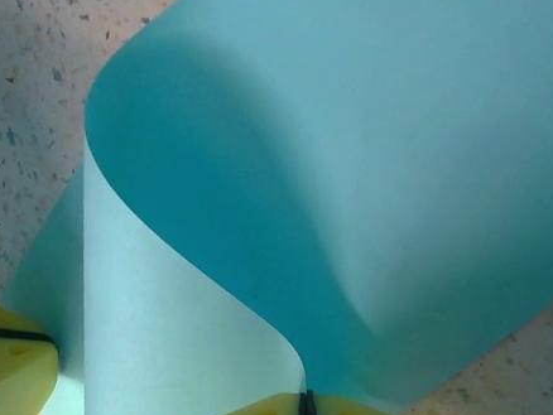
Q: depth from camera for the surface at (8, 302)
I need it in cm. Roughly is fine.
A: roughly 16 centimeters
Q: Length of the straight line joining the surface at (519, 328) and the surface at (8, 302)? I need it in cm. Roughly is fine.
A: roughly 15 centimeters
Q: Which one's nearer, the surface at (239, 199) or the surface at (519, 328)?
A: the surface at (519, 328)
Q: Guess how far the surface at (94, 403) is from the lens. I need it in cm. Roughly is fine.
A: roughly 12 centimeters
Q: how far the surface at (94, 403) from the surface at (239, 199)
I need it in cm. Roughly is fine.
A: roughly 6 centimeters
